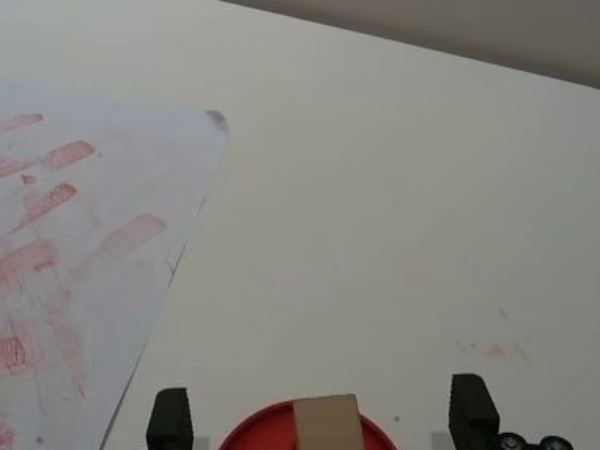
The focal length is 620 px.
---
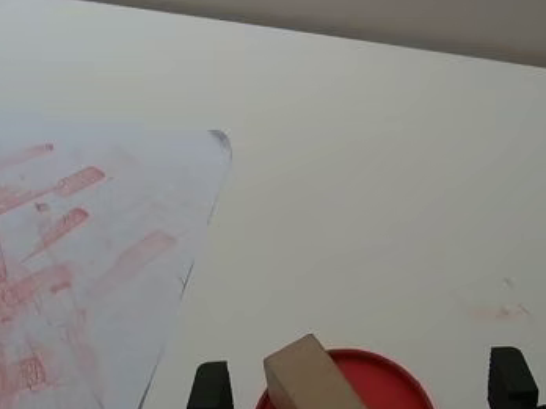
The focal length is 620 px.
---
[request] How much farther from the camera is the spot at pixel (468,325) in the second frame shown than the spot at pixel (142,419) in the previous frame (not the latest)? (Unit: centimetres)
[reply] 3.4 centimetres
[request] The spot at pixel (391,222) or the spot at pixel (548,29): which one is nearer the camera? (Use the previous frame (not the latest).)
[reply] the spot at pixel (391,222)
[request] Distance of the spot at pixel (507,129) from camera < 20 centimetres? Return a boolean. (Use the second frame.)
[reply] false
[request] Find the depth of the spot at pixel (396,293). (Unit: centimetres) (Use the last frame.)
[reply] about 25.8 centimetres
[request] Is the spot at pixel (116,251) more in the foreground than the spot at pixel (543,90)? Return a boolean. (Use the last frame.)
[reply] true
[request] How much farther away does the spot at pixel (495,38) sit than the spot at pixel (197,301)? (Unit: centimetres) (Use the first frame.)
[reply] about 9.7 centimetres
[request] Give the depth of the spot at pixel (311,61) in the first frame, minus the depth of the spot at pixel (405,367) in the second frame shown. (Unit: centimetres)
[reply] 9.5 centimetres
